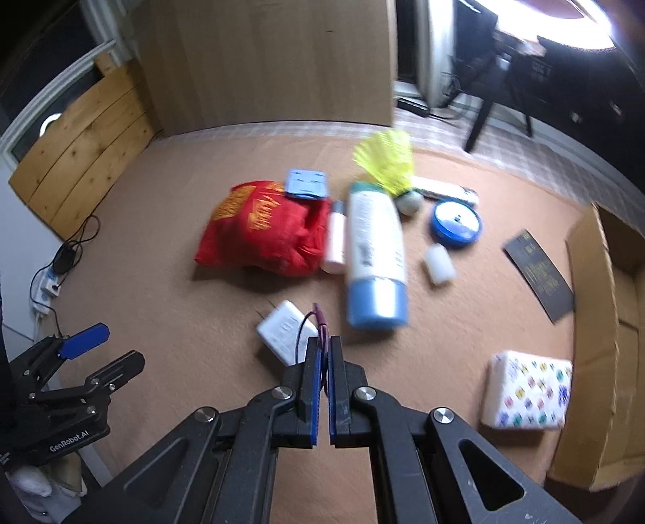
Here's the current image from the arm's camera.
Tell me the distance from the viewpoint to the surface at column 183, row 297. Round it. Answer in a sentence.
The surface at column 183, row 297 appears at a camera distance of 9 inches.

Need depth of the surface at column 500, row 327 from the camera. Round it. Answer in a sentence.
Relative to the camera, the surface at column 500, row 327 sits at a depth of 7 inches.

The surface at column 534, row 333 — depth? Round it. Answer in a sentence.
The camera sees the surface at column 534, row 333 at a depth of 6 inches.

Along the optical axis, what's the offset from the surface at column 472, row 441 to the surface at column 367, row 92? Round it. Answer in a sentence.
Subtracting the depth of the surface at column 472, row 441 from that of the surface at column 367, row 92 gives 9 inches.

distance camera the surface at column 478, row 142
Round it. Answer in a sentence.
The surface at column 478, row 142 appears at a camera distance of 11 inches.

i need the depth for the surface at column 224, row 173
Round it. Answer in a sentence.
From the viewpoint of this photo, the surface at column 224, row 173 is 13 inches away.

